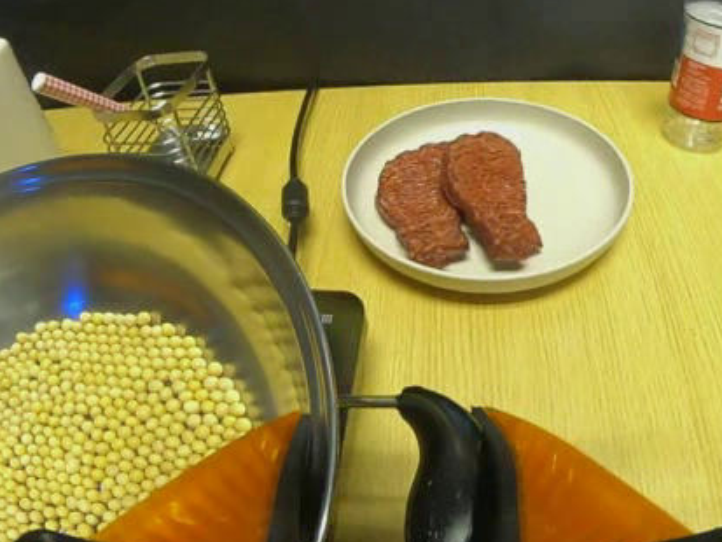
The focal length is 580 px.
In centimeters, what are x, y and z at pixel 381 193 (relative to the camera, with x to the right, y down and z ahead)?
(1.5, -6.2, 39.3)

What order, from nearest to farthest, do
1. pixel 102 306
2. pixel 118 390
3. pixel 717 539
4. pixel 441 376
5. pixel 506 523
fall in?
pixel 717 539
pixel 506 523
pixel 118 390
pixel 102 306
pixel 441 376

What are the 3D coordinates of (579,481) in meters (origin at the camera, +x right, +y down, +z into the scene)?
(0.044, 0.052, 0.104)

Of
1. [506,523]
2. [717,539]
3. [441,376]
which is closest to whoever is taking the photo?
[717,539]

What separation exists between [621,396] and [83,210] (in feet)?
0.968

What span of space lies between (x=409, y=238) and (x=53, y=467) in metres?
0.259

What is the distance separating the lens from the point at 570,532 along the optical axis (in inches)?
3.41

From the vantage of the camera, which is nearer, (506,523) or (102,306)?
(506,523)

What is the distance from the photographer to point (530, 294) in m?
0.341

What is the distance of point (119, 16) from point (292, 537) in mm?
582

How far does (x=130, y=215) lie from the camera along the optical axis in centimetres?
23.5

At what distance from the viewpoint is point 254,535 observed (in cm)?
9.2

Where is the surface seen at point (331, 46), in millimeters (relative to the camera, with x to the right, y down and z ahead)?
(-31, -249, 512)

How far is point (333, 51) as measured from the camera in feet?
1.695

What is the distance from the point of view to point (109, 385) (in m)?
0.225

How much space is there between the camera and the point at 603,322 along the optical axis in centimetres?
31.5

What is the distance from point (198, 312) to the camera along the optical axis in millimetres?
233

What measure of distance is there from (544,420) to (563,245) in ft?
0.465

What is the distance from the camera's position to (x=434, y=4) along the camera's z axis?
18.38 inches

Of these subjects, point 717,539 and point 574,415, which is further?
point 574,415

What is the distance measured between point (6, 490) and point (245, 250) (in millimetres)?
163

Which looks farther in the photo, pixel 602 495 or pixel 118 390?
pixel 118 390

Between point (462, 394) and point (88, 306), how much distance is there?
0.659ft
